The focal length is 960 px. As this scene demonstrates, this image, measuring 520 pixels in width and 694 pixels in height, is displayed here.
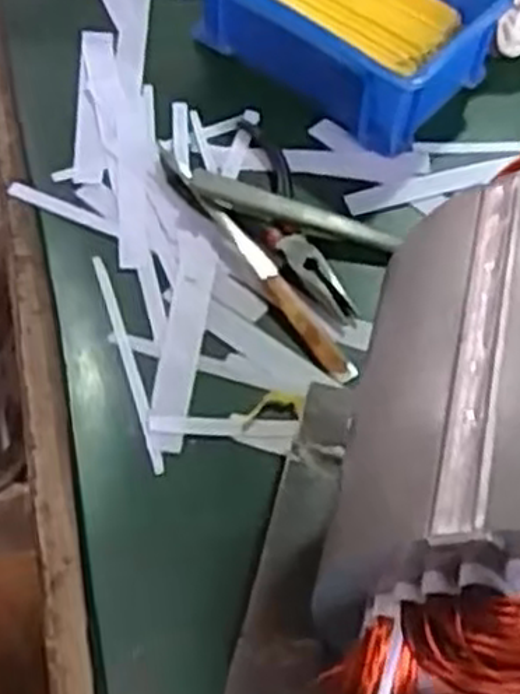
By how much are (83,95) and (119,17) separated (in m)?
0.06

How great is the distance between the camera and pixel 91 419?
403 millimetres

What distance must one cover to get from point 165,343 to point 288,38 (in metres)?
0.18

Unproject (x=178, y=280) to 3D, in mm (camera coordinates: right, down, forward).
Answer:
(-37, -31, 438)

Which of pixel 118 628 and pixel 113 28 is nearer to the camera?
pixel 118 628

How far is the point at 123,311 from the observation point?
0.43 m

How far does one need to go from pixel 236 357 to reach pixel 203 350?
0.049ft

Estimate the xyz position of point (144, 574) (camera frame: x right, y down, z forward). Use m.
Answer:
(-0.044, 0.087, 0.373)

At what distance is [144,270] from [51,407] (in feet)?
0.25

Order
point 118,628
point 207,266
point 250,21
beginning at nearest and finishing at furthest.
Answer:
point 118,628 < point 207,266 < point 250,21

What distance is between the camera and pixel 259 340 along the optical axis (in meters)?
0.42

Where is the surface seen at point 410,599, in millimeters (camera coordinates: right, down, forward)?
(34, 56, 214)

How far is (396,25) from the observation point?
0.49 m

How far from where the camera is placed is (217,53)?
517mm

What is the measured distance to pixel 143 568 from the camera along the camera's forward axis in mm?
374

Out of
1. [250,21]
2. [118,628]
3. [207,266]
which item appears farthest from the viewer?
[250,21]

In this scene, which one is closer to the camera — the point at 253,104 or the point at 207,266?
the point at 207,266

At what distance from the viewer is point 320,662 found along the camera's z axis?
32.1 cm

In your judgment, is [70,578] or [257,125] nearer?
[70,578]

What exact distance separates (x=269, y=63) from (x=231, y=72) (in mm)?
22

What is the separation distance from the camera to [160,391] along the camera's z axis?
40.5cm

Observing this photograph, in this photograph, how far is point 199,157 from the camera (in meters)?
0.49

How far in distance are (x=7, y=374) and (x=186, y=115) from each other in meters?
0.77
